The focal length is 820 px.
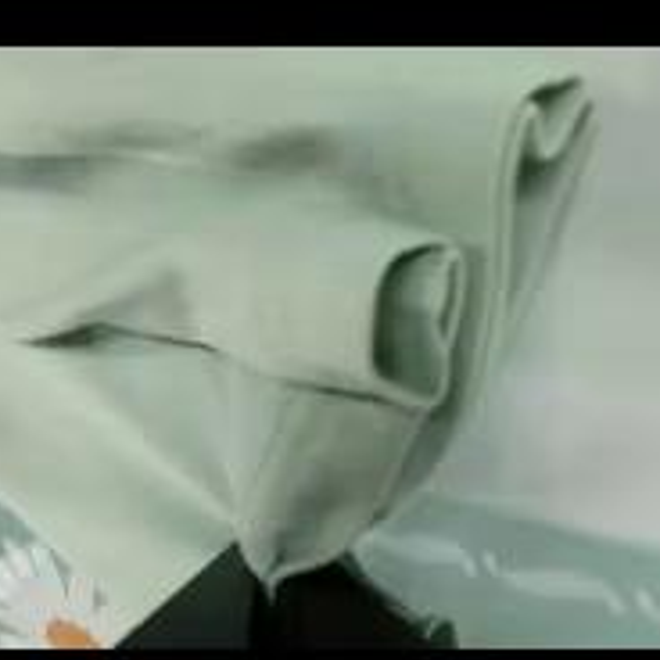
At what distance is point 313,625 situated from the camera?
0.140 metres

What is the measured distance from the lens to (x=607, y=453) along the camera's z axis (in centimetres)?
18.9

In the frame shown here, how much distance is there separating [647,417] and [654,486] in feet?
0.059

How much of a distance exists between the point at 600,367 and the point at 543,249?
29 mm

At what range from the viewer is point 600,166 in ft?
0.526

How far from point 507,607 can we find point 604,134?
12.7cm

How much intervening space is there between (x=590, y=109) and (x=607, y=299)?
38 mm

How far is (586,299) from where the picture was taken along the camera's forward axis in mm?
174

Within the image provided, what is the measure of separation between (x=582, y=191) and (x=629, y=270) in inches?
0.71

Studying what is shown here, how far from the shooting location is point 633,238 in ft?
0.537

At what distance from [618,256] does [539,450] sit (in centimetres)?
5.3

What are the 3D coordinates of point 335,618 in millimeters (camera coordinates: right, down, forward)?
(1, 50, 140)

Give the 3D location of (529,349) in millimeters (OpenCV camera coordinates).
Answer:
(44, 5, 186)

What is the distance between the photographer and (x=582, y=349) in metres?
0.180

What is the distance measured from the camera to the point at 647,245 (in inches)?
6.41

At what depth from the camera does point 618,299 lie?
171 mm

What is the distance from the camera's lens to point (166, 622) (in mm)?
136

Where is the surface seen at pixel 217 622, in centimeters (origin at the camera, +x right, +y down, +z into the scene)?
(-1.9, 5.0, 13.7)
